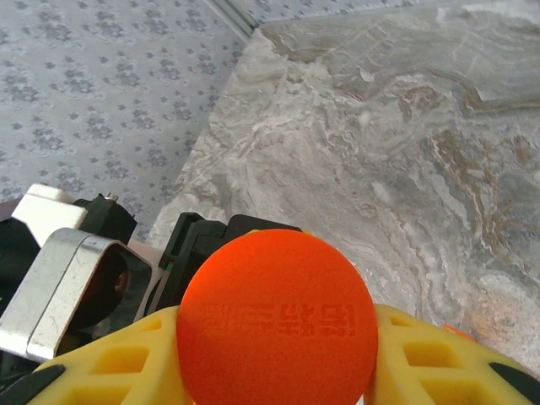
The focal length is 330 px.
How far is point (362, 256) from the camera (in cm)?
37.3
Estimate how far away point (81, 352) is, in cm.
7.1
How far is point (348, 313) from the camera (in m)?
0.08
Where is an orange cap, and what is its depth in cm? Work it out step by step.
Location: (276, 326)
Endpoints: (178, 317), (375, 317)
Size in pixels = 375 − 178 = 197 px
Actual size ≈ 4.7 cm
Depth = focal length × actual size ÷ size in pixels = 330 × 4.7 ÷ 197 = 7.9 cm
